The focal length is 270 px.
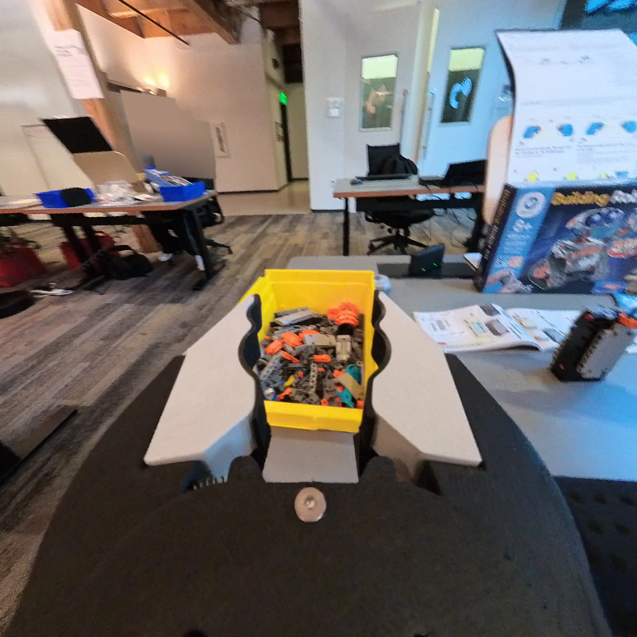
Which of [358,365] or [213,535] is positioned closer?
[213,535]

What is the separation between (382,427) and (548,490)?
0.035m

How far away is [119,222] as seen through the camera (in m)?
2.020

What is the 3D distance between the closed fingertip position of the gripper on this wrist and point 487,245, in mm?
591

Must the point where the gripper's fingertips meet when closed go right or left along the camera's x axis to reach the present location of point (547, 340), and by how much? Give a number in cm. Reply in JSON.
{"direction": "right", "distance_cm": 39.0}

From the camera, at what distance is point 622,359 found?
0.419 meters

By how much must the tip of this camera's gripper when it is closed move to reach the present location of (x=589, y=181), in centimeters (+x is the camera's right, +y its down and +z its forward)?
(49.4, -23.5, 33.4)

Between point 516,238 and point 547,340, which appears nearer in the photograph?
point 547,340

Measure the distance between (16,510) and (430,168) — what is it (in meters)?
5.212

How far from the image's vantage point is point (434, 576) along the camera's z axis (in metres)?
0.042

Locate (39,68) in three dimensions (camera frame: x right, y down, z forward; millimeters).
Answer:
(-4052, -3633, 3884)

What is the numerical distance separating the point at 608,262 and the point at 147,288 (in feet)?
9.312

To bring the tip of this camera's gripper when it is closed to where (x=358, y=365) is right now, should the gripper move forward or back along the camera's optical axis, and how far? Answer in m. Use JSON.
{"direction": "forward", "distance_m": 0.230}

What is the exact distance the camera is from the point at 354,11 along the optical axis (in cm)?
329.1

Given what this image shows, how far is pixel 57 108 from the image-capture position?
13.588 ft

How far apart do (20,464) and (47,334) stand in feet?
3.780

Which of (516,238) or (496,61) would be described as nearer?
(516,238)

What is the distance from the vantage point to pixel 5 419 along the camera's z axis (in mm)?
1253

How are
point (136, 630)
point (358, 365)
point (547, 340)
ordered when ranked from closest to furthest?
1. point (136, 630)
2. point (358, 365)
3. point (547, 340)

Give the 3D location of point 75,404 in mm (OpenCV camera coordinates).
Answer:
(-1196, 424, 1317)

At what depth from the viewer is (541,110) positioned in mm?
550

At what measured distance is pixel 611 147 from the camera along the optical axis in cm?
56.8

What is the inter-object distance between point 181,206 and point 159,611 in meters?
2.268

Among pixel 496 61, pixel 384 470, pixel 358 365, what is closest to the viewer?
pixel 384 470

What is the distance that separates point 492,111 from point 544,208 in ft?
15.376

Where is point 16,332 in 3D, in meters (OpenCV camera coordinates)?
(-2.136, 0.097, 1.888)

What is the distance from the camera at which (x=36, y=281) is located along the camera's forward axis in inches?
104.07
